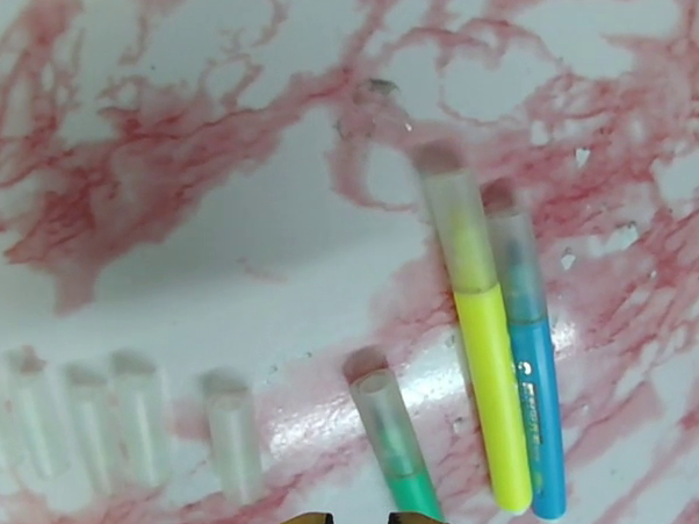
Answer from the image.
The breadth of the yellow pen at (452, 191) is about 1.4 centimeters.
